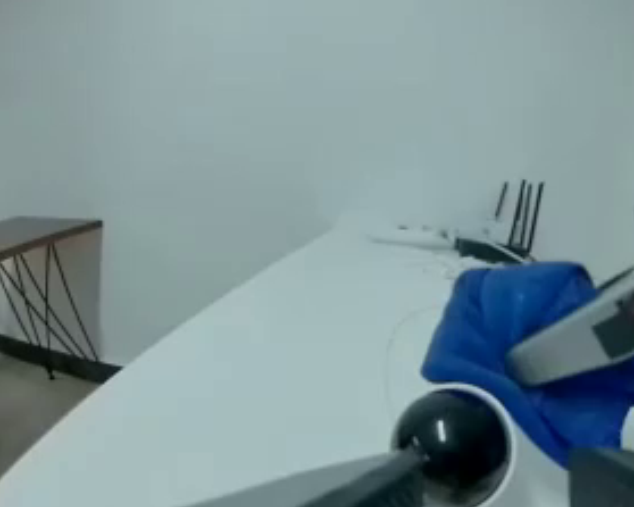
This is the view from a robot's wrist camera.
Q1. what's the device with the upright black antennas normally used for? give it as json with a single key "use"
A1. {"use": "providing a wi-fi network connection"}

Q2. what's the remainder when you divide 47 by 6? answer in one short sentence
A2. the remainder is 5, since 6 times 7 is 42.

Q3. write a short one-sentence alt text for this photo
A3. a robot's gripper view of a white table with a blue cloth, a shiny black ball and a router with antennas near the wall.

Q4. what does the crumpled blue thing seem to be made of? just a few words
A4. soft fabric

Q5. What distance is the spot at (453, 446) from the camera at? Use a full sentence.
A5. Relative to the camera, the spot at (453, 446) sits at a depth of 13.4 cm.

